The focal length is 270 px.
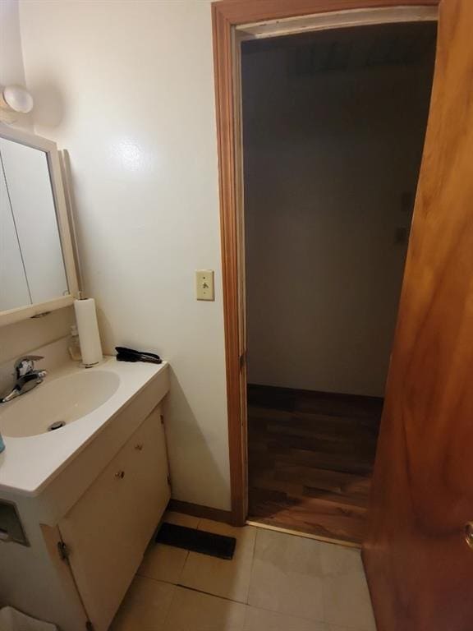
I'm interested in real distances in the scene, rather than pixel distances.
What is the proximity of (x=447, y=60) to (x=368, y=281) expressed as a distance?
153 cm

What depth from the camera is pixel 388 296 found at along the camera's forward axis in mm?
2074

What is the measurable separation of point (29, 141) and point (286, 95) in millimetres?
1663

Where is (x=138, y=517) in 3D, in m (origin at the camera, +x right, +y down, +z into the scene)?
(-0.40, 0.83, 1.12)

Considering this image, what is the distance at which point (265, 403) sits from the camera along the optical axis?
2342 millimetres

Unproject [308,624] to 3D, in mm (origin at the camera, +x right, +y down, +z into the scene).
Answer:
(273, 1174, 1035)

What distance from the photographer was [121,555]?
100 centimetres

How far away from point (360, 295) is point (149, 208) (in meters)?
1.69

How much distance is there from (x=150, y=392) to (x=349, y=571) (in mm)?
1182

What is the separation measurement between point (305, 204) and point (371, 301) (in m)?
0.89

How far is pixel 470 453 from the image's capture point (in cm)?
53

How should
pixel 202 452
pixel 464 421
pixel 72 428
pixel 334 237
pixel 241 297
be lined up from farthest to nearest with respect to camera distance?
1. pixel 334 237
2. pixel 202 452
3. pixel 241 297
4. pixel 72 428
5. pixel 464 421

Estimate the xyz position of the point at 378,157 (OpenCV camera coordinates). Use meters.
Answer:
(0.97, -1.08, 1.86)

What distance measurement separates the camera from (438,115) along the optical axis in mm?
714

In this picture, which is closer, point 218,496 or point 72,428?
point 72,428

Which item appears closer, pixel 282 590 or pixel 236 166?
pixel 236 166

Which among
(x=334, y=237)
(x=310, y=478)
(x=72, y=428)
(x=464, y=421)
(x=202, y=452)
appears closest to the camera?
(x=464, y=421)

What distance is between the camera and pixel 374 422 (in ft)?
6.85

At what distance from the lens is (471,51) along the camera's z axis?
0.58m

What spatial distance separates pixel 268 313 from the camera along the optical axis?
7.70 feet

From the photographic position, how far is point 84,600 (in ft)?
2.75

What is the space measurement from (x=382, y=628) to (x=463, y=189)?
1420 mm

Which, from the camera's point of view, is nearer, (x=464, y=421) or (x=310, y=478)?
(x=464, y=421)
